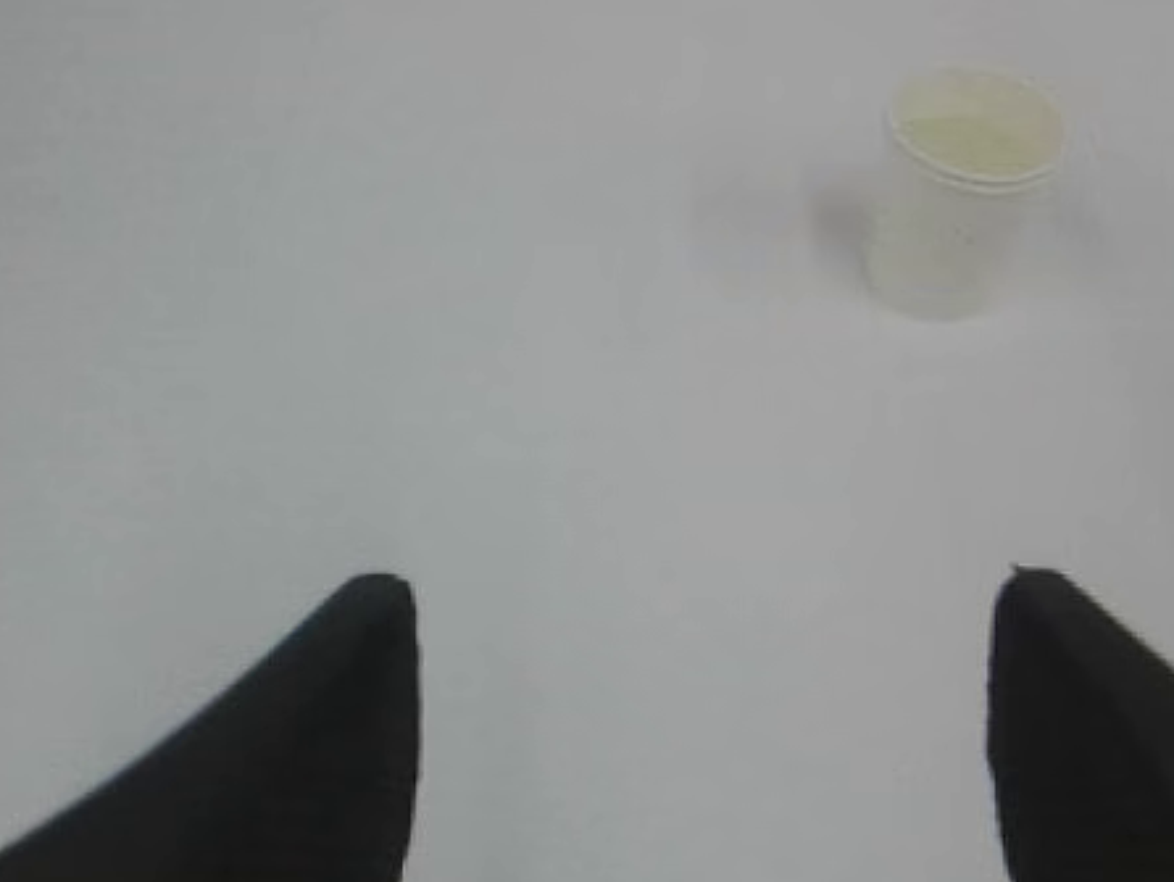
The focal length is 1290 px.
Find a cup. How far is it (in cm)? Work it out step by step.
Pixel: (972, 135)
Edges: (944, 318), (983, 71)
Span in the image = √((983 - 944)² + (318 - 71)²) = 250 px
Actual span ≈ 10.2 cm
Depth = focal length · actual span / span in the image = 1290 · 10.2 / 250 = 52.6 cm
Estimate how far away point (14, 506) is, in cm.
43.3
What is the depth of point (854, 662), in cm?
41.6
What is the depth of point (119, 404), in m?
0.467
